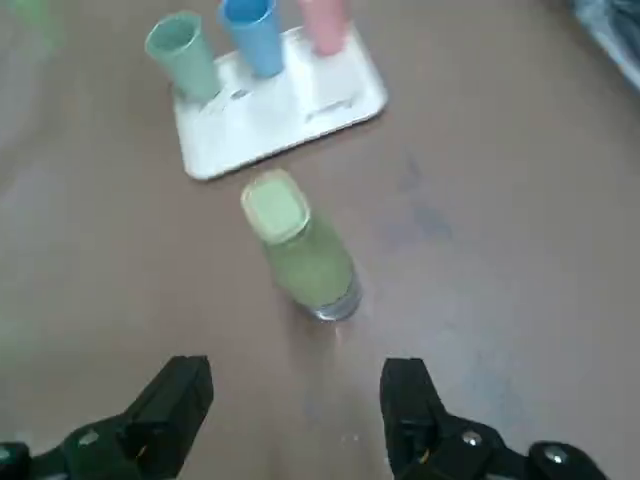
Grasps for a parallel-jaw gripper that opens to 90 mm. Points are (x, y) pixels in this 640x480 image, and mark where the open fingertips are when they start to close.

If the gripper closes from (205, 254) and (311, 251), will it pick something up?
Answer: No

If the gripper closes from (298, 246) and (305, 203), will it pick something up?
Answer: No

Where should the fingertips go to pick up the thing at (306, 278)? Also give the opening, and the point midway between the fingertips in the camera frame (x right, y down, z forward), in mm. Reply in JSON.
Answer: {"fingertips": [[252, 257], [327, 209]], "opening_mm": 64, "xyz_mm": [-24, -8, 278]}

